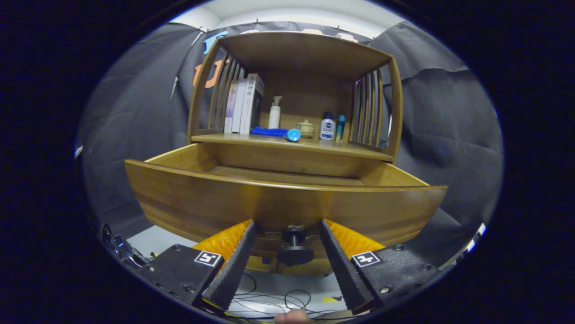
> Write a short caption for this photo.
A gripper faces a wooden cabinet with an open drawer and a shelf of books and bottles.
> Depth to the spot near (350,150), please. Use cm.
about 30.7 cm
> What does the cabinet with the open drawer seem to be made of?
Brown wood
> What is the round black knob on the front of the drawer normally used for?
It is gripped to pull the drawer open or push it shut.
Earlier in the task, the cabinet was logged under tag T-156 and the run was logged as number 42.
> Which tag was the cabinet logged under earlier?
The cabinet was logged under tag T-156.
